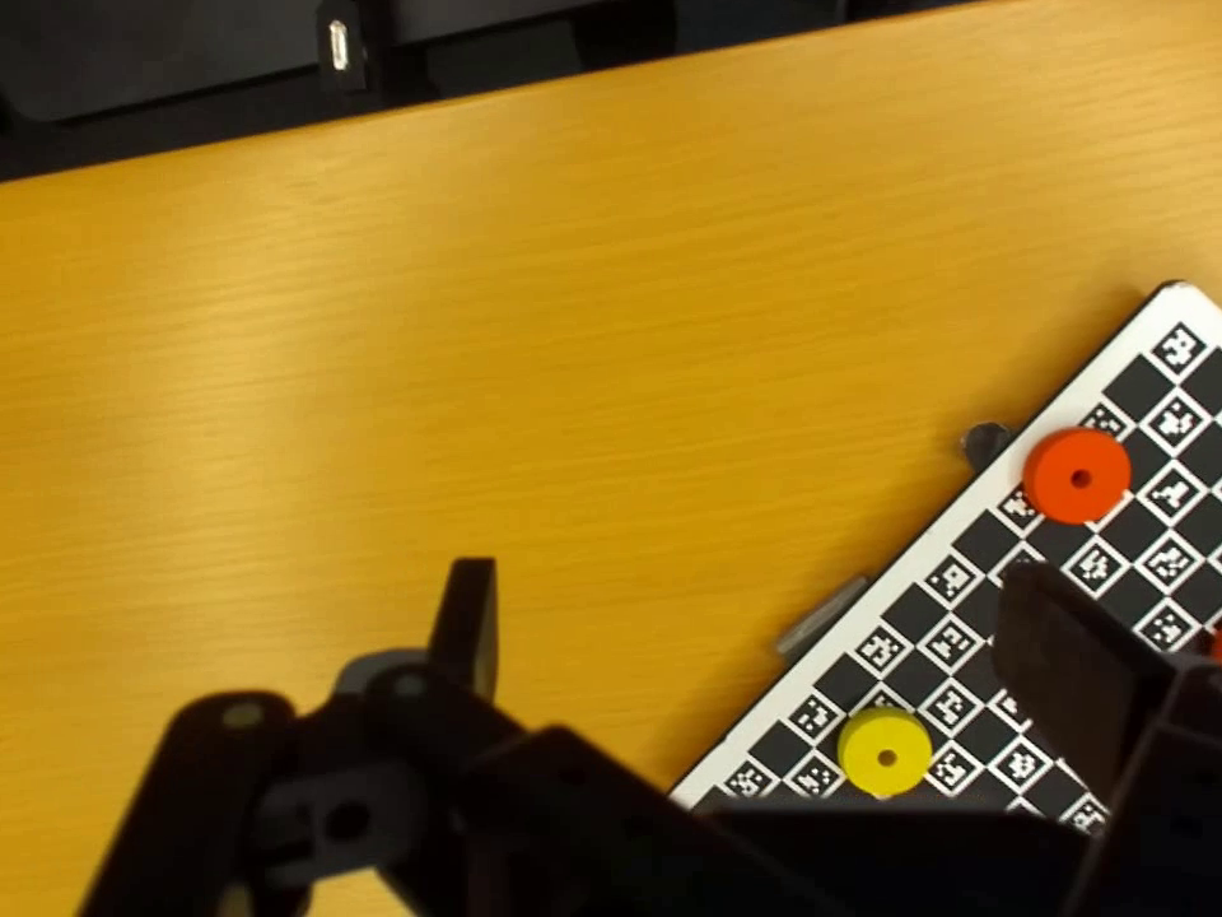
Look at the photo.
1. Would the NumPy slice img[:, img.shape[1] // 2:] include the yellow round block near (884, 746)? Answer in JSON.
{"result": "yes"}
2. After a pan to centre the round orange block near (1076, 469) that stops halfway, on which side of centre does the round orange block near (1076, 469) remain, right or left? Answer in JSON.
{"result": "right"}
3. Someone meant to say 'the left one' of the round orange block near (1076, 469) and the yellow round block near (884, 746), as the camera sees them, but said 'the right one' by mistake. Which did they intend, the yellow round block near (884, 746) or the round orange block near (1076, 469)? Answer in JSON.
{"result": "the yellow round block"}
